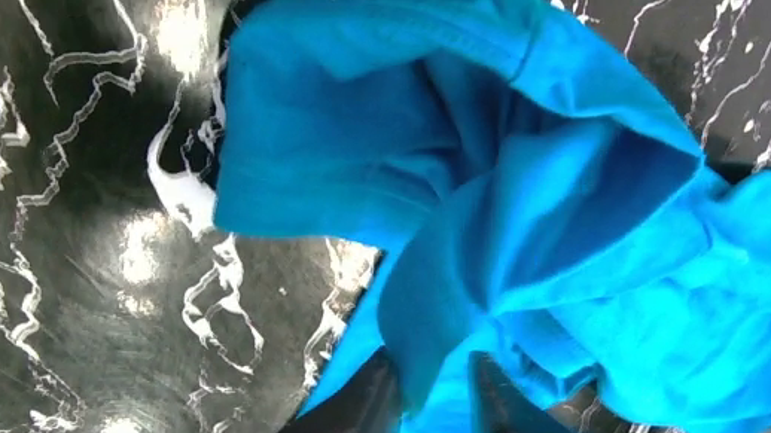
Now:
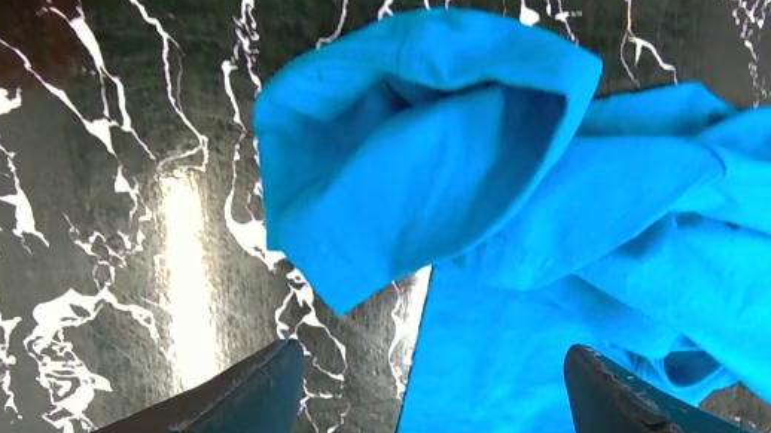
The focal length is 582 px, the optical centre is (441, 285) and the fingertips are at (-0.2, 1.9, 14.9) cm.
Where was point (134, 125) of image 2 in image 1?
out of view
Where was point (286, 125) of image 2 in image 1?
[280, 63]
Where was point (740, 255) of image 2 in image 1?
[655, 300]
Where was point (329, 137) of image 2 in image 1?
[327, 93]
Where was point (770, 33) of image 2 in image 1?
[709, 90]
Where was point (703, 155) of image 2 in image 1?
[701, 232]
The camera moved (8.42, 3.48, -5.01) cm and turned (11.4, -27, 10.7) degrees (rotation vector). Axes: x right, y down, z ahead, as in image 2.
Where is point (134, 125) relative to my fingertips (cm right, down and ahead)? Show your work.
In image 1: out of view, so can't triangulate
Estimated depth ≈ 21.4 cm
Right of the camera = (x − centre x) × depth ÷ focal length = (134 − 441) × 21.4 ÷ 582 = -11.3 cm
Down from the camera = (y − centre y) × depth ÷ focal length = (125 − 285) × 21.4 ÷ 582 = -5.9 cm
From the fingertips = (right, down, depth) − fingertips = (-11.3, -5.9, 21.4) − (-0.2, 1.9, 14.9) = (-11.1, -7.8, 6.5) cm
Between the fingers? no
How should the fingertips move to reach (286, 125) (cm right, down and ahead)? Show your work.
In image 1: (280, 63)
Lens distortion: small
Corrected for the turn = (280, 63) rotated by (-11.4, 27, -10.7) degrees = (535, 199)
Shift in x = 535 − 286 = 249 px
Pixels from centre = 535 − 441 = 94 px
Depth = (focal length × move right − pixels from centre × move ahead) ÷ shift = (582 × 8.42 − 94 × (-5.01)) ÷ 249 = (4900.44 − (-470.94)) ÷ 249 = 5371.38 ÷ 249 = 21.6 cm
Right of the camera = (x − centre x) × depth ÷ focal length = (286 − 441) × 21.6 ÷ 582 = -5.8 cm
Down from the camera = (y − centre y) × depth ÷ focal length = (125 − 285) × 21.6 ÷ 582 = -5.9 cm
From the fingertips = (right, down, depth) − fingertips = (-5.8, -5.9, 21.6) − (-0.2, 1.9, 14.9) = (-5.6, -7.8, 6.7) cm
Between the fingers? no
